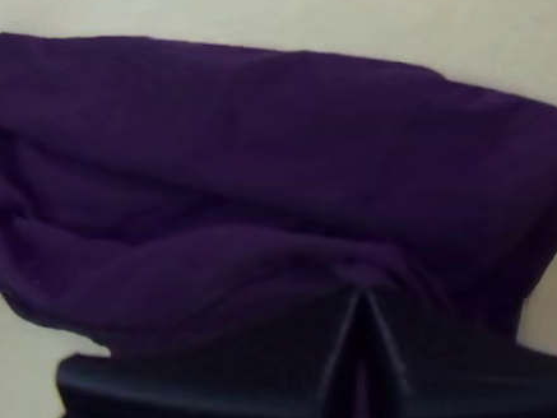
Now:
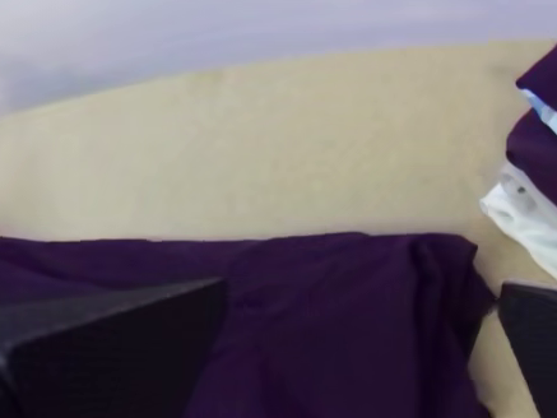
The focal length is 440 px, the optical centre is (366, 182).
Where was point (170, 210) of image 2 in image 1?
[198, 6]
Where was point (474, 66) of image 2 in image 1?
out of view
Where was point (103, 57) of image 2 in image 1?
out of view
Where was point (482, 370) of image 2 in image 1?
out of view
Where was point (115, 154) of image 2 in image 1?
out of view
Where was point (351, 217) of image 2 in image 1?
[428, 42]
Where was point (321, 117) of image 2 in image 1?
out of view
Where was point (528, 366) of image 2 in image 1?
on the gripper
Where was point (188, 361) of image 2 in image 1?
on the gripper
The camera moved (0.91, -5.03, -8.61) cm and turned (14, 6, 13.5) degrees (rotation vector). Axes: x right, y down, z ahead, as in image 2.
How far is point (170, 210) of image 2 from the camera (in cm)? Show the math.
Match in image 1: (198, 6)
Lens distortion: too large to triangulate
Depth ≈ 38.1 cm
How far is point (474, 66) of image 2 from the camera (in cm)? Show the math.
Match in image 1: out of view, so can't triangulate
Depth ≈ 38.5 cm
